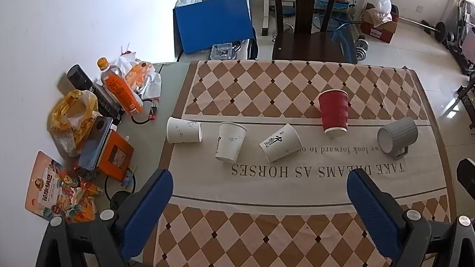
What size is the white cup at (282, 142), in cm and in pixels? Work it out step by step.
Real size ~ 9.0 cm
Endpoints: (264, 153), (297, 134)
Size in the image = sqrt((297 - 264)**2 + (153 - 134)**2) = 38 px
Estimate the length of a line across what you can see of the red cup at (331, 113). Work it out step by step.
Real size ~ 7.7 cm
Endpoints: (320, 115), (348, 111)
Size in the image = sqrt((348 - 320)**2 + (115 - 111)**2) = 28 px
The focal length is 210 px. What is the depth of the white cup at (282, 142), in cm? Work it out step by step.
Distance from the camera = focal length * real size / size in the image = 210 * 9.0 / 38 = 49.7 cm
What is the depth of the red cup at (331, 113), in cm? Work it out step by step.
Distance from the camera = focal length * real size / size in the image = 210 * 7.7 / 28 = 57.8 cm
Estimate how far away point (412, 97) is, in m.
0.636
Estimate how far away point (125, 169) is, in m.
0.521
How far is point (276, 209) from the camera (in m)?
0.468
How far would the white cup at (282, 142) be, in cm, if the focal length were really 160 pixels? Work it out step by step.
Distance from the camera = focal length * real size / size in the image = 160 * 9.0 / 38 = 37.9 cm
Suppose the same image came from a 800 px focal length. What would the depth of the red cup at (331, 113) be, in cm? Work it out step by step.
Distance from the camera = focal length * real size / size in the image = 800 * 7.7 / 28 = 220.0 cm
